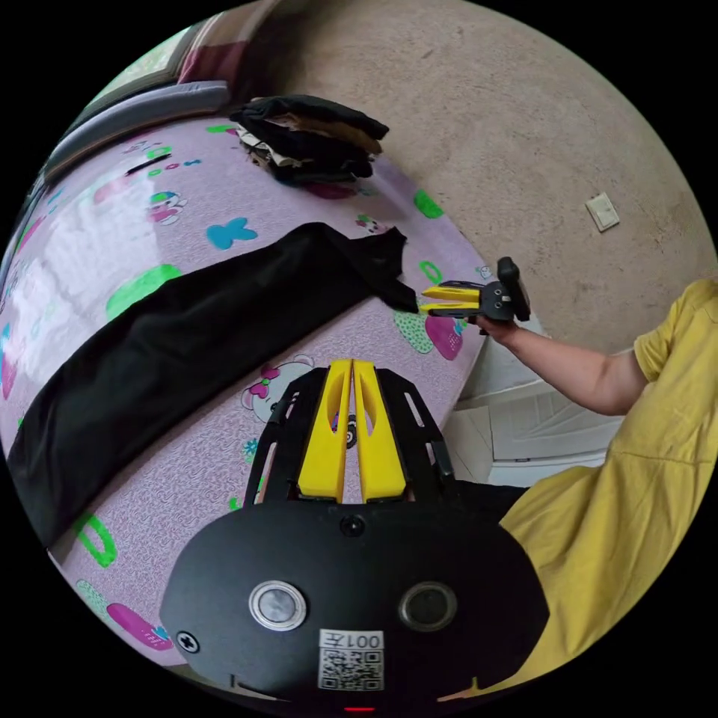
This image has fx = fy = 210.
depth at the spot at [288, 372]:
29.6 centimeters
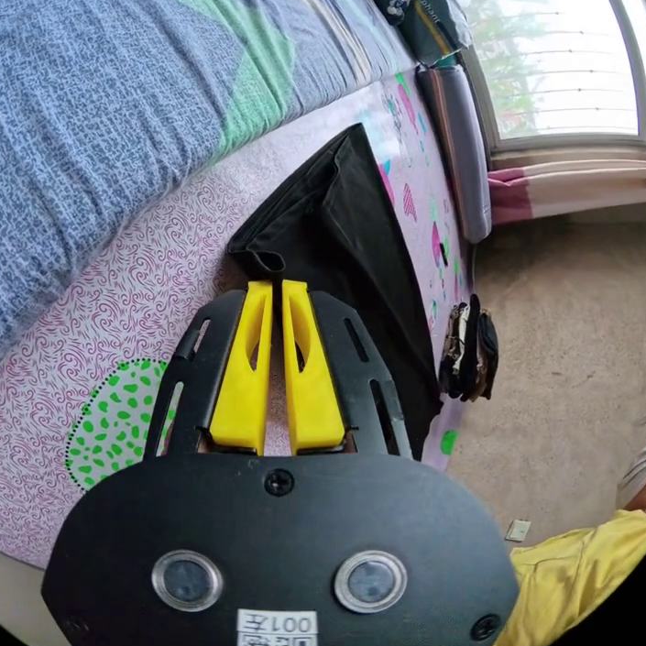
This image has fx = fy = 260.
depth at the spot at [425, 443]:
105.9 centimeters
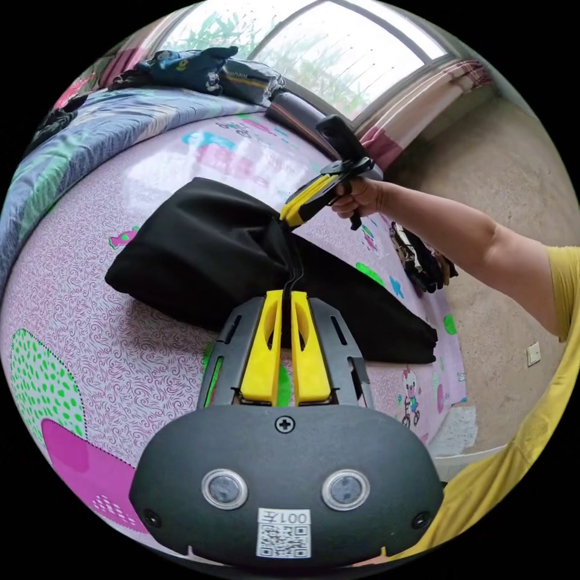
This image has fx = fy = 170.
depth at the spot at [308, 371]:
7.0 centimeters
